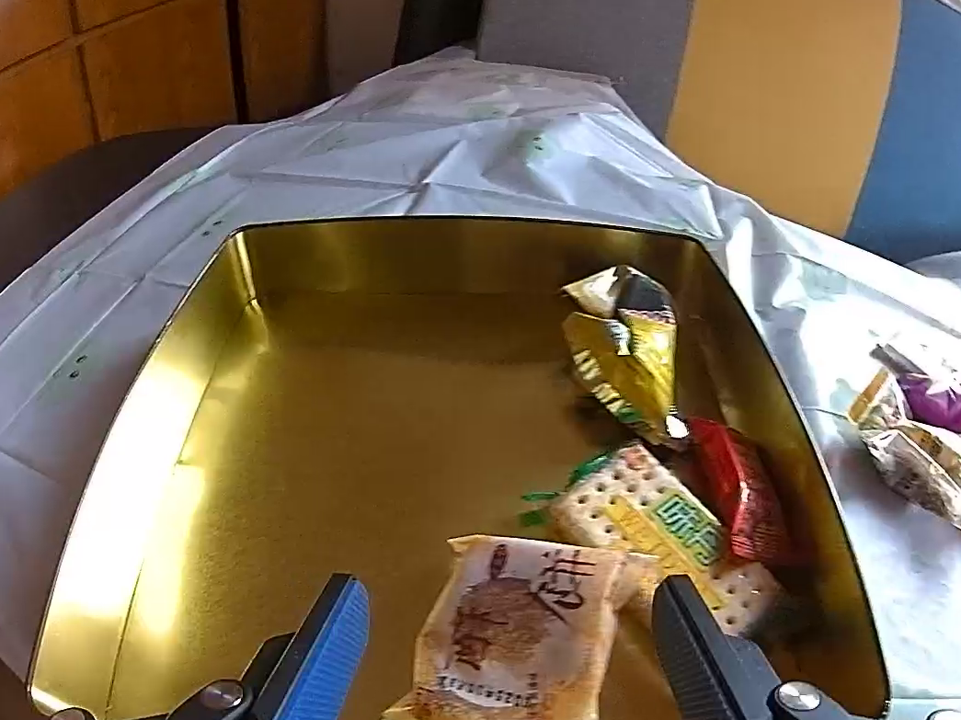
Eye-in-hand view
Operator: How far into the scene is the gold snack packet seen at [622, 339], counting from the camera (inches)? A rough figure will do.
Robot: The camera is 9 inches from the gold snack packet seen at [622, 339].
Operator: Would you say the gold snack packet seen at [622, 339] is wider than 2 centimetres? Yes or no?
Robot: Yes
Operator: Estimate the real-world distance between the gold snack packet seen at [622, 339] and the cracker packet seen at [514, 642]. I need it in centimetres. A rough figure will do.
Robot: Somewhere around 14 centimetres.
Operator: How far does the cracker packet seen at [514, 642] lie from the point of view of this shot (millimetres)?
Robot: Estimated at 168 millimetres.
